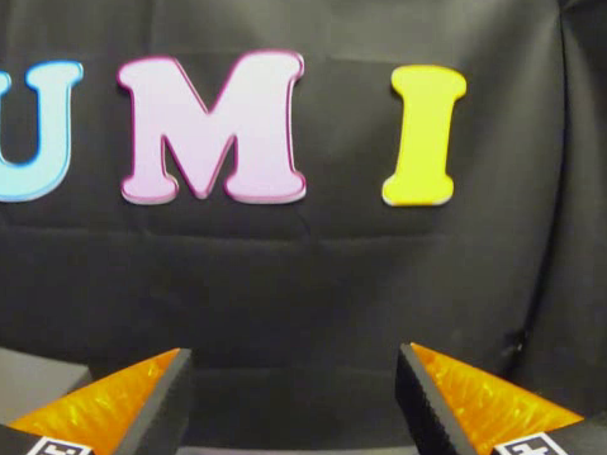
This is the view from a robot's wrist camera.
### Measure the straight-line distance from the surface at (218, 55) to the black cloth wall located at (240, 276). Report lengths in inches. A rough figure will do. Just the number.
19

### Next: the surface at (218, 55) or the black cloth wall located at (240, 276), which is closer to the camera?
surface at (218, 55)

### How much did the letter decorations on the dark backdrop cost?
I can't tell the price of the letters from this photo.

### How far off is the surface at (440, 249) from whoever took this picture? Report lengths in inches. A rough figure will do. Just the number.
31

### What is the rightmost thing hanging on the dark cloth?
It's a yellow letter I.

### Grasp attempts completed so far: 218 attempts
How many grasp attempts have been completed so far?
218 attempts

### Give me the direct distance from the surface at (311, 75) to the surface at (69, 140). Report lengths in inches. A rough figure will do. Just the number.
19

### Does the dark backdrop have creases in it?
Yes, creases are visible across the dark backdrop.

